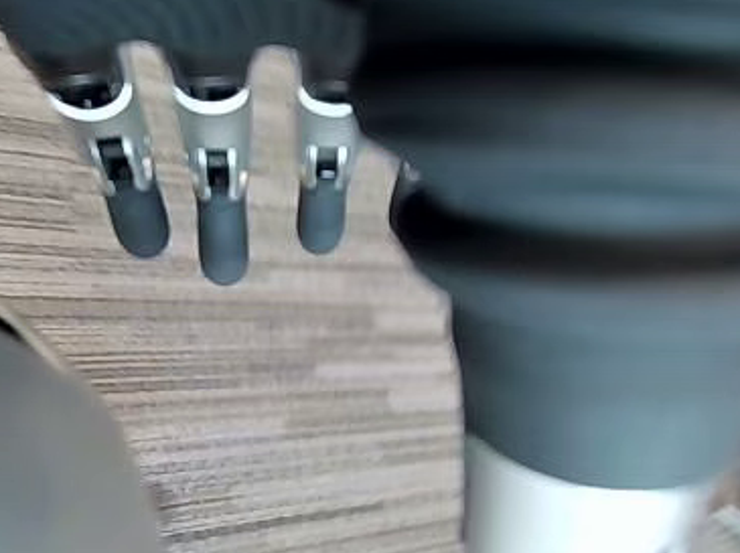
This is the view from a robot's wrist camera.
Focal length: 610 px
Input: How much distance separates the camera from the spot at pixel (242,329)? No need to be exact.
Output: Looks like 66cm.
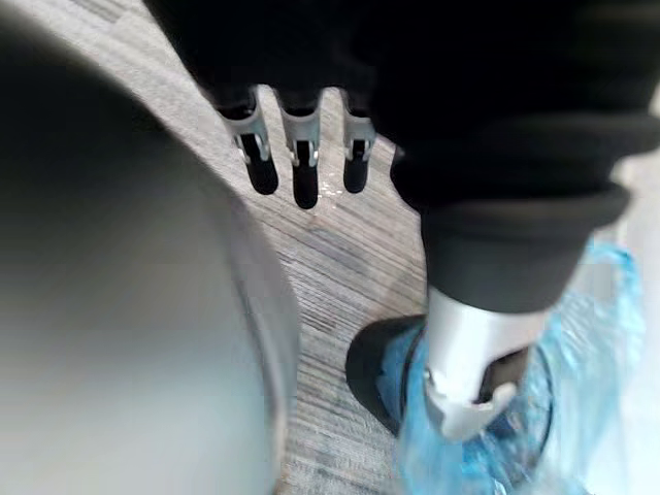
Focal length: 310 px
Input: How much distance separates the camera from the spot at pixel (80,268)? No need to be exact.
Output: Looks like 9cm.
